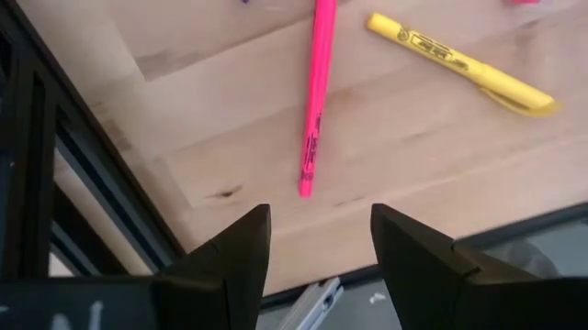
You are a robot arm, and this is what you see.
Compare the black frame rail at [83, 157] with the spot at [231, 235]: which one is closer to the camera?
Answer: the spot at [231, 235]
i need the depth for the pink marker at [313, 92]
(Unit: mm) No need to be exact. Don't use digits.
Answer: one hundred eighty-two millimetres
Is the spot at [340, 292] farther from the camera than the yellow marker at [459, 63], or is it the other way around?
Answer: the spot at [340, 292]
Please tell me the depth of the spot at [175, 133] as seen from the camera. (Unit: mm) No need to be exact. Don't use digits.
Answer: one hundred ninety-six millimetres
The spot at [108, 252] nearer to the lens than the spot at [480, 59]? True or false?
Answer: false
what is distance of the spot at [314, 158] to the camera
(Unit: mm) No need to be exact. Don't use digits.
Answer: two hundred one millimetres
